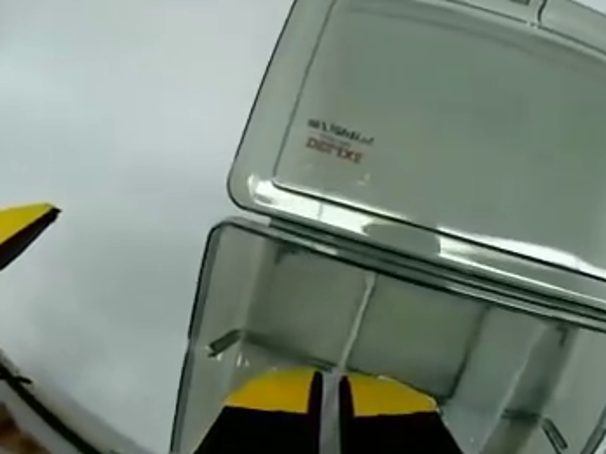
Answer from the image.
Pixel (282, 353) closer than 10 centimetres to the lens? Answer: nope
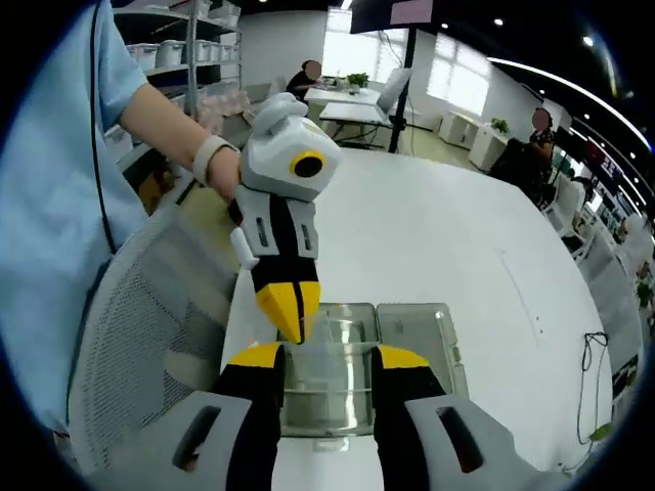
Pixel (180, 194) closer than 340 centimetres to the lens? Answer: yep
